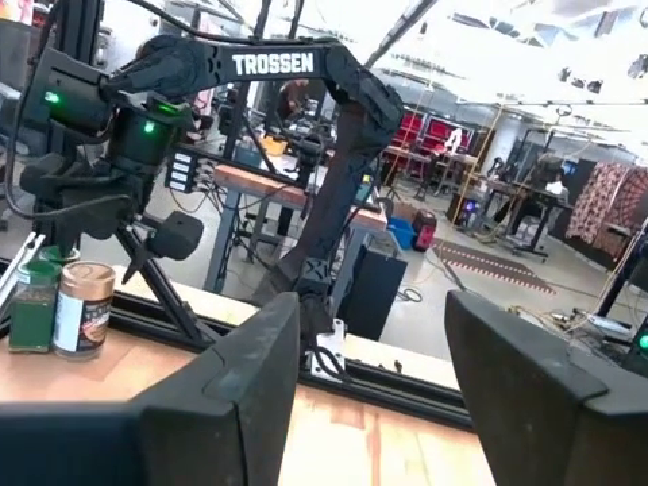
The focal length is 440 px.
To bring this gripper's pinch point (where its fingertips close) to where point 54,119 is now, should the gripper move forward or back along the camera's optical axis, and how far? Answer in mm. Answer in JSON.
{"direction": "forward", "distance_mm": 290}

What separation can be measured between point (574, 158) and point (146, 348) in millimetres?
5536

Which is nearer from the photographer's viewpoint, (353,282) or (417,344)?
(353,282)

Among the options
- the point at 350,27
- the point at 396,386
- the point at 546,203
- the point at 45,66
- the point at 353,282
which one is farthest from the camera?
the point at 546,203

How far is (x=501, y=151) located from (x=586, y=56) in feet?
4.24

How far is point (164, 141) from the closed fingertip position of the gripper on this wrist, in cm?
40.1

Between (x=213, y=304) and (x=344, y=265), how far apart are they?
52.58 inches

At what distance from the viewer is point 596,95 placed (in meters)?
4.74

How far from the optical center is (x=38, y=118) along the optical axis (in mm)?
393

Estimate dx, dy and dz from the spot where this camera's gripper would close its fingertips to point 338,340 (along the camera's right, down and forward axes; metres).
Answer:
(0.013, 0.145, 0.619)

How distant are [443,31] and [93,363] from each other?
16.901ft

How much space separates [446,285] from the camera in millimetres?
3987

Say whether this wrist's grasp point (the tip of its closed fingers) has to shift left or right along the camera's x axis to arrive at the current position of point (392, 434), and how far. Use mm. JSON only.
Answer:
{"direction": "right", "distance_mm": 81}

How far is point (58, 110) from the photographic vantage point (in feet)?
1.30

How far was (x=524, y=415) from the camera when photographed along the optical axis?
71 mm

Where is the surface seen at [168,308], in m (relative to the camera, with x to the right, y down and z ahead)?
(-0.215, 0.090, 0.604)

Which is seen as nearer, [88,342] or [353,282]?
[88,342]

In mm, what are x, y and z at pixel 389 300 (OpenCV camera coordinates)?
(371, 324, 2482)

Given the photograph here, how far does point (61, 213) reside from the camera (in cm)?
43.1

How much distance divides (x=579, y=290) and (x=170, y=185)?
4.38 metres

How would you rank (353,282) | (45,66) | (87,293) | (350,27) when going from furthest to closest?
(350,27)
(353,282)
(87,293)
(45,66)

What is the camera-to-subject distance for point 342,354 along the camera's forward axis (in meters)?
0.70

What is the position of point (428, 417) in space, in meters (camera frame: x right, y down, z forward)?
(0.153, 0.255, 0.637)

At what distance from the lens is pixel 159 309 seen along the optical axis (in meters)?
0.67

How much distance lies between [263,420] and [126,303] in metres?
0.67

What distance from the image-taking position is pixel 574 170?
5048 millimetres

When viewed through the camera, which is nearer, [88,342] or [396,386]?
[88,342]
